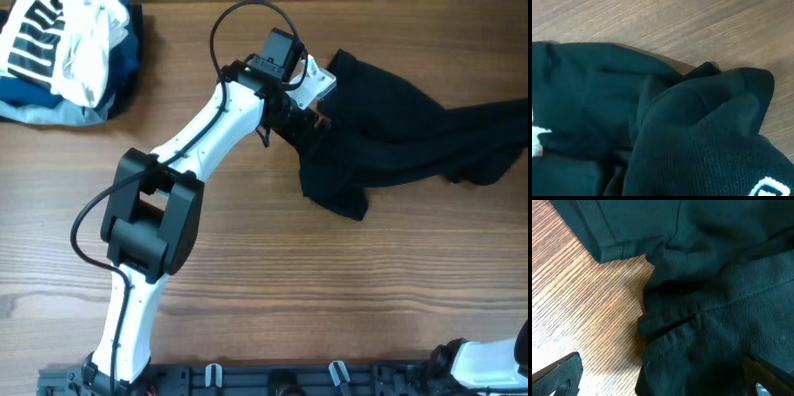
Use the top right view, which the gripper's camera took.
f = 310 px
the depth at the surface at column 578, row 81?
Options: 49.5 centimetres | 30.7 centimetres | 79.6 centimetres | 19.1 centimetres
49.5 centimetres
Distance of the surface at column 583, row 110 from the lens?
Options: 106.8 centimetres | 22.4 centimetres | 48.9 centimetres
48.9 centimetres
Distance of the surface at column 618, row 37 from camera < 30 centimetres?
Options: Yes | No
No
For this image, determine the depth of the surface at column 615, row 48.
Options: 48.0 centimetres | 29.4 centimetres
48.0 centimetres
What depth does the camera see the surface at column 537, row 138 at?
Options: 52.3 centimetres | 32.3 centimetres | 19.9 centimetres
52.3 centimetres
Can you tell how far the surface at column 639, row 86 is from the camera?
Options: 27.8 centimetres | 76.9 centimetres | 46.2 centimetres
46.2 centimetres
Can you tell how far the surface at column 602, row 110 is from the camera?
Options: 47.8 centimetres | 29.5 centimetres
47.8 centimetres
